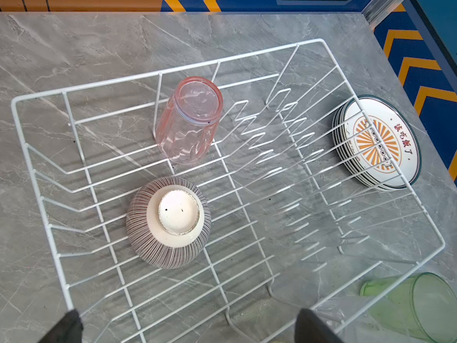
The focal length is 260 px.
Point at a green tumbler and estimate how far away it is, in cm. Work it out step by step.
Position in the image: (419, 309)
Edges: (410, 335), (429, 272)
Apparent size = √((429 - 410)² + (335 - 272)²) = 66 px
Physical size ≈ 8.4 cm
Distance from the camera = focal length × physical size / apparent size = 260 × 8.4 / 66 = 33.1 cm
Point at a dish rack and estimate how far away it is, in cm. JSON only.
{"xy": [307, 233], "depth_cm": 43.5}
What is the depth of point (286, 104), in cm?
51.2
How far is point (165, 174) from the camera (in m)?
0.400
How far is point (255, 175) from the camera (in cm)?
44.2
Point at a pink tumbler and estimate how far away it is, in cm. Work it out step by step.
Position in the image: (185, 133)
Edges: (173, 161), (206, 79)
Apparent size = √((206 - 173)² + (161 - 79)²) = 88 px
Physical size ≈ 11.2 cm
Distance from the camera = focal length × physical size / apparent size = 260 × 11.2 / 88 = 33.1 cm
